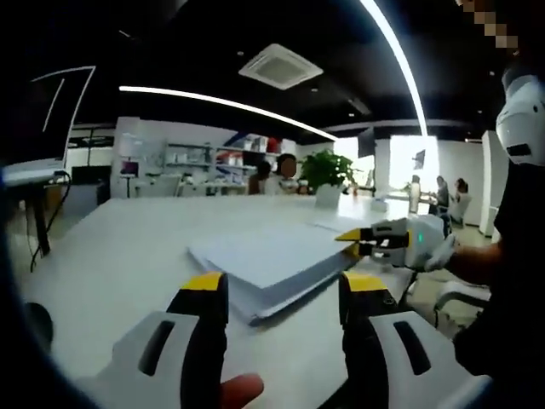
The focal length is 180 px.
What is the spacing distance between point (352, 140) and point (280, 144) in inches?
99.17

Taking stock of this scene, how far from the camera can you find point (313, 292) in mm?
205

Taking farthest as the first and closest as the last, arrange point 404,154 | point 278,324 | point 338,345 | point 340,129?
point 340,129
point 404,154
point 278,324
point 338,345

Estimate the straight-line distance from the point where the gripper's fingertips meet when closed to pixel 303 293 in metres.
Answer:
0.082

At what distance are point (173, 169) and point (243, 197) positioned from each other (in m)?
4.263

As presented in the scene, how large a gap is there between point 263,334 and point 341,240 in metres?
0.211

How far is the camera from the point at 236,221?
544mm

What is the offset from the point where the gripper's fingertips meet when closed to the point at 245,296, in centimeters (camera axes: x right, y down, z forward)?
(-3.3, 4.6, 3.5)

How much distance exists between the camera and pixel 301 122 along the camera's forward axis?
206.63 inches

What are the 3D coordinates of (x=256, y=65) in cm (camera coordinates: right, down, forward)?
(-34.4, -186.4, 199.1)

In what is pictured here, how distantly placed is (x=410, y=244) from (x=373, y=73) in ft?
10.763

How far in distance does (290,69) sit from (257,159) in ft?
7.587

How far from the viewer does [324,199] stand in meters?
0.972

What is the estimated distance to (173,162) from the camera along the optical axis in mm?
4239

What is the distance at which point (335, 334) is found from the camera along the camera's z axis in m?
0.129

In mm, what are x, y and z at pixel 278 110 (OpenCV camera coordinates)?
(-67, -2346, 4370)

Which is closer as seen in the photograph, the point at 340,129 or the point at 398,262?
the point at 398,262

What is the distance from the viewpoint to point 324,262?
21.7cm

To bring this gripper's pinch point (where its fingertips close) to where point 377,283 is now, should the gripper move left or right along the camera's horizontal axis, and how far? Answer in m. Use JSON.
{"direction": "right", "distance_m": 0.060}

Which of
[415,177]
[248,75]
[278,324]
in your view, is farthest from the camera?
[248,75]

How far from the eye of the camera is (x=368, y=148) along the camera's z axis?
82.05 inches

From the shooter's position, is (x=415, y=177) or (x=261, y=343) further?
(x=415, y=177)

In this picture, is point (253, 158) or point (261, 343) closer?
point (261, 343)

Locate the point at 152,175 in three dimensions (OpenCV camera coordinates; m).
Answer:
(-3.578, -0.663, 4.019)

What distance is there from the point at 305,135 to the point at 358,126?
1959 millimetres

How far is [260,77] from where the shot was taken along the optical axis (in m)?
2.317

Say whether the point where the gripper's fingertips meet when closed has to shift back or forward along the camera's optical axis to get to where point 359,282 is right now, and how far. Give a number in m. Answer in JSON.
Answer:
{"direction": "back", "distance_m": 0.035}
